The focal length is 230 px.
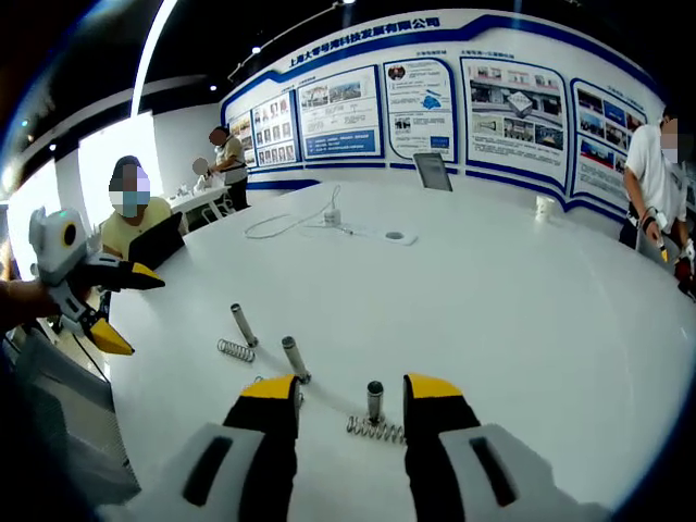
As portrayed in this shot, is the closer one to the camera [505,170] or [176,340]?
[176,340]

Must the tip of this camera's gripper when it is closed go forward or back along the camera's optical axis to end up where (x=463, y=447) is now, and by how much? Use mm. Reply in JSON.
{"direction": "back", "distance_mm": 76}

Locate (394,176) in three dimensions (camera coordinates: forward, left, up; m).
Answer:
(2.230, -0.443, 0.966)

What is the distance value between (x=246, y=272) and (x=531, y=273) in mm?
540

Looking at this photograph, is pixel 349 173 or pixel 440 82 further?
pixel 349 173

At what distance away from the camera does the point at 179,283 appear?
38.5 centimetres

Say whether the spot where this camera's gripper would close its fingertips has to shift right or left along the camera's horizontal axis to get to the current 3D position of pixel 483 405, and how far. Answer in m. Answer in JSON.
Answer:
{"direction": "right", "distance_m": 0.117}

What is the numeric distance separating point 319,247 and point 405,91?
83.10 inches

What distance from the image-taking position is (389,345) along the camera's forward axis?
0.786 feet

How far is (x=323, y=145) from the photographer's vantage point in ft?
8.287

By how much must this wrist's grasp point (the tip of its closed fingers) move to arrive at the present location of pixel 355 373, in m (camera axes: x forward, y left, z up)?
(0.086, 0.001, -0.042)

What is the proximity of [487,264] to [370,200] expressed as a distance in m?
0.514

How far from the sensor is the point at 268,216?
2.362ft

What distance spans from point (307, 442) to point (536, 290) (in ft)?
1.268

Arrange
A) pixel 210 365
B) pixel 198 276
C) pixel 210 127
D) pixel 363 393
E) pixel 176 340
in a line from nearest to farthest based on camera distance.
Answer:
pixel 363 393, pixel 210 365, pixel 176 340, pixel 198 276, pixel 210 127

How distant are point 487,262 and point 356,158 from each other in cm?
236.6

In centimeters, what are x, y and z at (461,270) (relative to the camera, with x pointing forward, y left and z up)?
(36.0, -18.8, -0.2)

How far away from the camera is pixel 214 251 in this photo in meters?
0.510

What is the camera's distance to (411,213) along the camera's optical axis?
2.093 ft

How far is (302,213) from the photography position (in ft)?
2.299

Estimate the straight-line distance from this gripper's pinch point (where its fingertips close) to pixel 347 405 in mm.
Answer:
82

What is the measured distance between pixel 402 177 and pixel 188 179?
4132 mm

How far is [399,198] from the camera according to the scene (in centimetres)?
80.7

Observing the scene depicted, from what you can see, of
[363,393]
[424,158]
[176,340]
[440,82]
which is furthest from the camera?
[440,82]

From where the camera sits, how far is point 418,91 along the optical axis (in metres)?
1.589

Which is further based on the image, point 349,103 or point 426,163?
point 349,103

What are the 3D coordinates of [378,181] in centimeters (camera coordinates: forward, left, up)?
(236.5, -29.7, 96.3)
